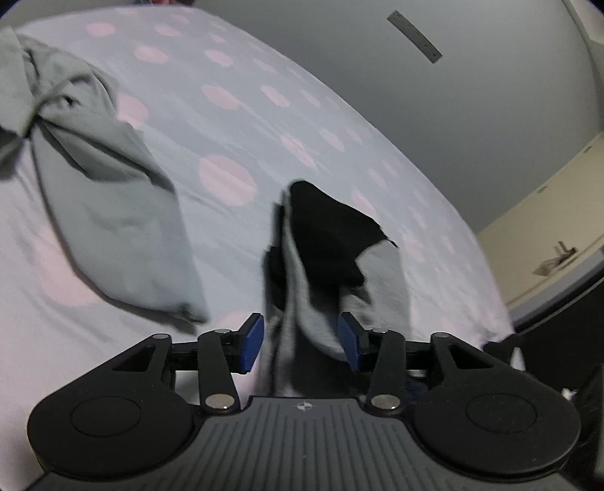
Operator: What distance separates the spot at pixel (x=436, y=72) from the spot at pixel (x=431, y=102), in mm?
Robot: 218 millimetres
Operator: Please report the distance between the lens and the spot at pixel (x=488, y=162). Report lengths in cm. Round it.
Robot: 166 centimetres
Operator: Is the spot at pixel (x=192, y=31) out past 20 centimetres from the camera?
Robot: Yes
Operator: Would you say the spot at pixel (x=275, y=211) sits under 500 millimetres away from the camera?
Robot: Yes
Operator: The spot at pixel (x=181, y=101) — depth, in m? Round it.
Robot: 0.30 metres
